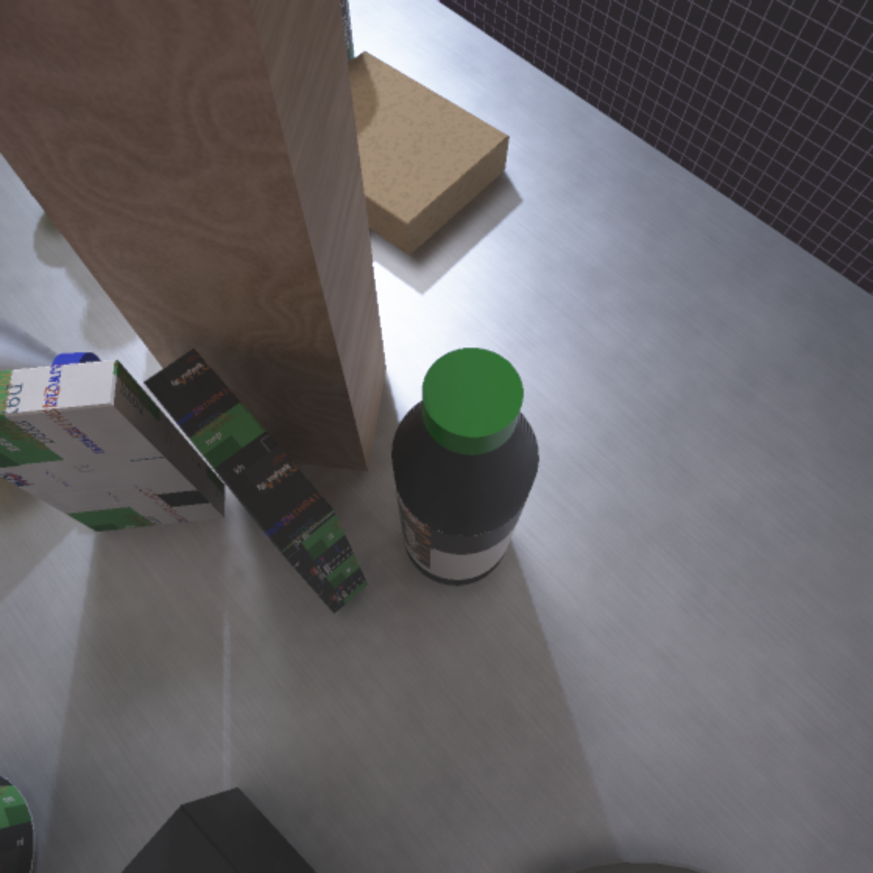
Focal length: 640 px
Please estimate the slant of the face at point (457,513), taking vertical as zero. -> 24°
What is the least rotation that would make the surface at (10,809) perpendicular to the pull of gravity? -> 90°
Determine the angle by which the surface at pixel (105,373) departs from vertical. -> 89°
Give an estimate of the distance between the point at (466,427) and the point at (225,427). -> 0.09 meters
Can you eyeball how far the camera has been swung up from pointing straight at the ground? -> 25°
